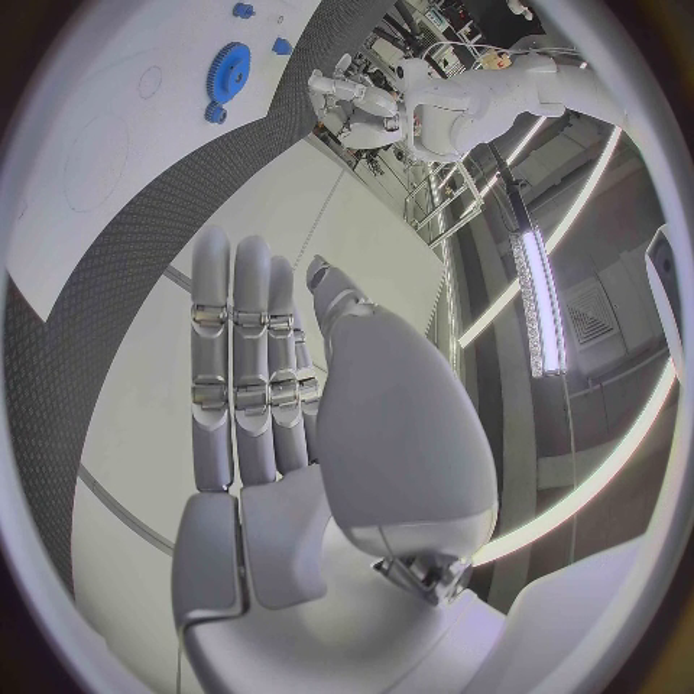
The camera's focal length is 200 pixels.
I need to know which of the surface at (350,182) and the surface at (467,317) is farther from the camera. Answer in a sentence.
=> Comparing how far the surface at (350,182) and the surface at (467,317) are from the camera, the farther is the surface at (467,317).
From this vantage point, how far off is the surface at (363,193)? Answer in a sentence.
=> From the lens, the surface at (363,193) is about 115.7 cm away.
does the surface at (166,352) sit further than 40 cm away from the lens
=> yes
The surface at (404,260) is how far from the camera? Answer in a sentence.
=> Relative to the camera, the surface at (404,260) sits at a depth of 126.7 cm.
